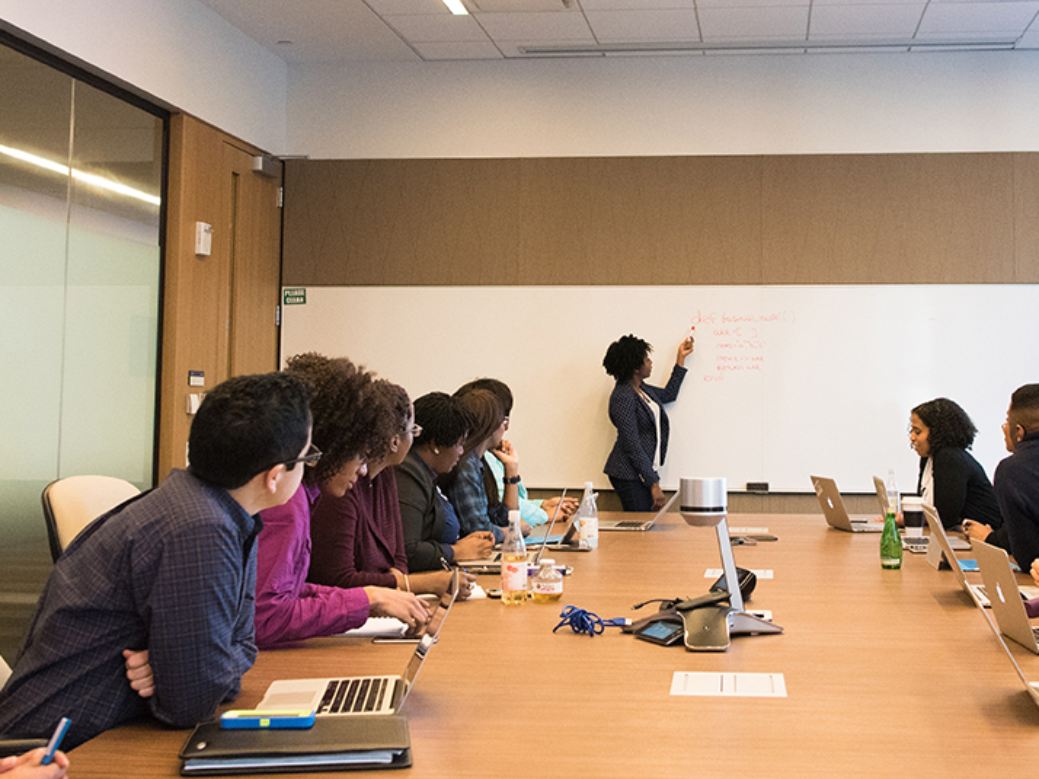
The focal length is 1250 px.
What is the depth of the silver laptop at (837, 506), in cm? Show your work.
Endpoints: (811, 479), (882, 530)
True size ≈ 38.8 cm
Size in pixels = √((882 - 811)² + (530 - 479)²) = 87 px
Distance from the camera = focal length · true size / size in pixels = 1250 · 38.8 / 87 = 557.5 cm
